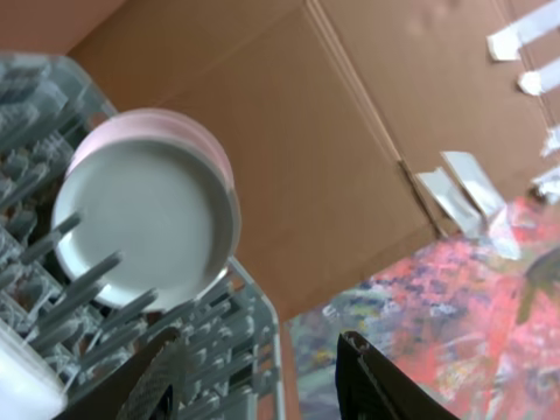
[INFO] foreground pick, the spot at pixel (419,261) vs the spot at pixel (473,47): spot at pixel (473,47)
[INFO] closest between the spot at pixel (488,351) and the spot at pixel (390,207): spot at pixel (390,207)
[INFO] range to the spot at pixel (298,146) (inches): 32
[INFO] the spot at pixel (464,167) depth from viewpoint (inches): 33
[INFO] the spot at pixel (411,209) distance from the spot at pixel (488,351) (inches): 19
[INFO] the spot at pixel (411,209) observed depth (inches): 34
[INFO] distance between the spot at pixel (390,207) and the spot at pixel (298,146) (inches): 10
